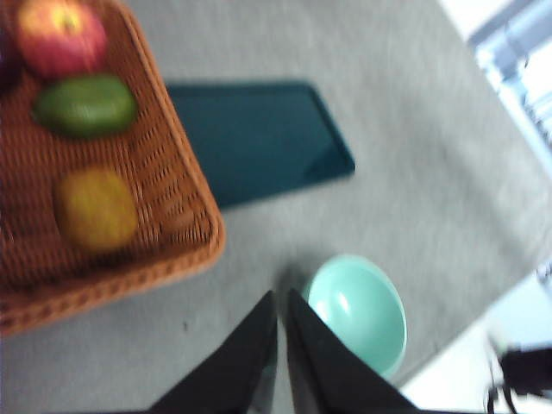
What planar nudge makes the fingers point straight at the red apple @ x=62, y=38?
left by 18.1 centimeters, up by 8.8 centimeters
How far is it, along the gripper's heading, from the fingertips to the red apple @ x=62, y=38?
24.5 centimeters
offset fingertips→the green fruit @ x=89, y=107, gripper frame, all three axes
left by 16.2 centimeters, up by 3.4 centimeters, forward by 23.2 centimeters
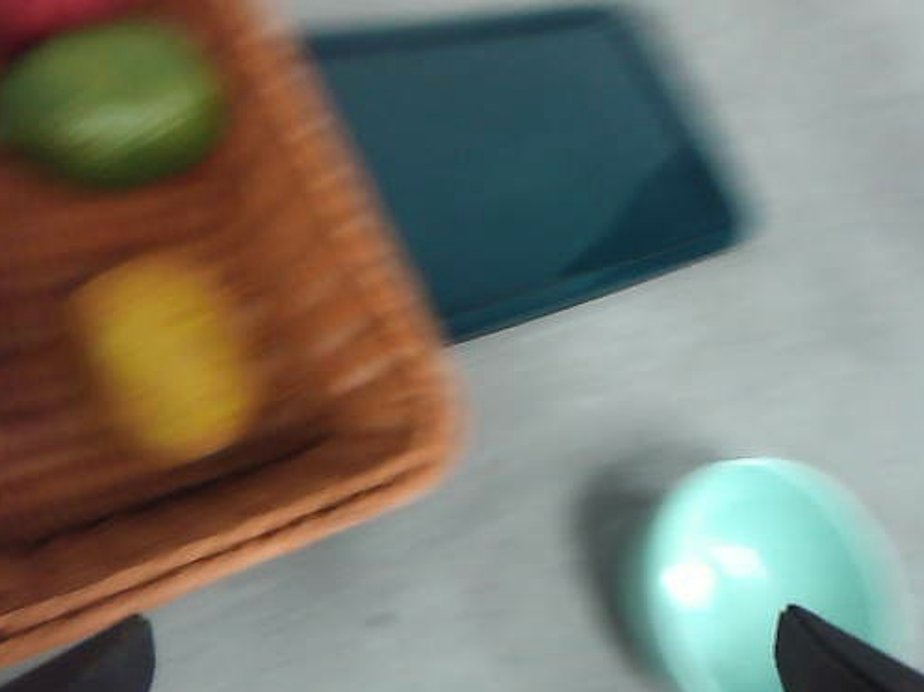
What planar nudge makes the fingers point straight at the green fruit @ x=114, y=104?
left by 12.3 centimeters, up by 7.4 centimeters
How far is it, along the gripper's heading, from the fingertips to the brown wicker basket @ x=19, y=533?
14.7 centimeters
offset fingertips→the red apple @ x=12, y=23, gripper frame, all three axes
left by 16.0 centimeters, up by 10.2 centimeters, forward by 22.1 centimeters
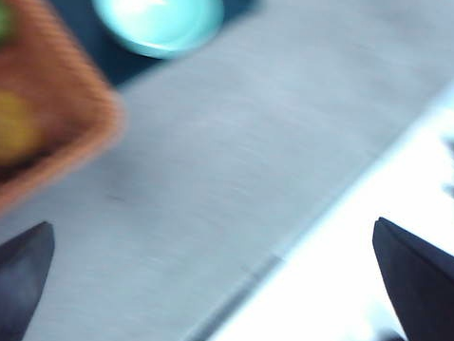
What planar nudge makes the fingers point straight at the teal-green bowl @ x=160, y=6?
left by 6.6 centimeters, up by 2.7 centimeters
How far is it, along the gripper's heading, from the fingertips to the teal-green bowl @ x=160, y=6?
43.1 centimeters
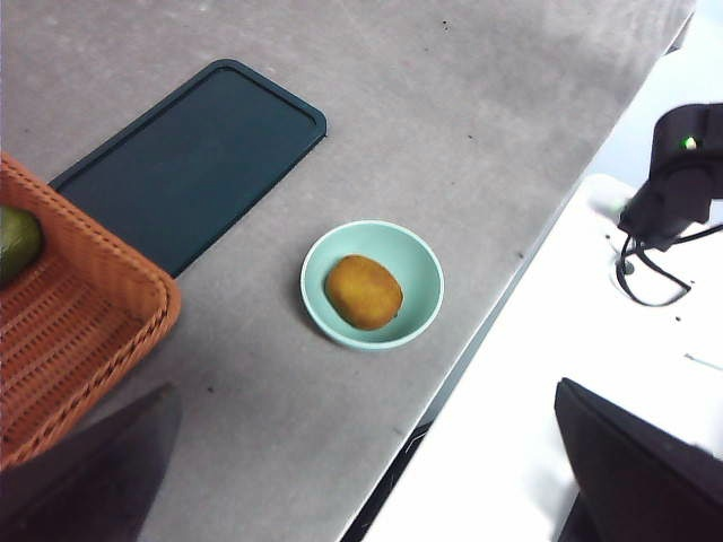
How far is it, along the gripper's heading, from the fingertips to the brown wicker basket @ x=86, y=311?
29.3 centimeters
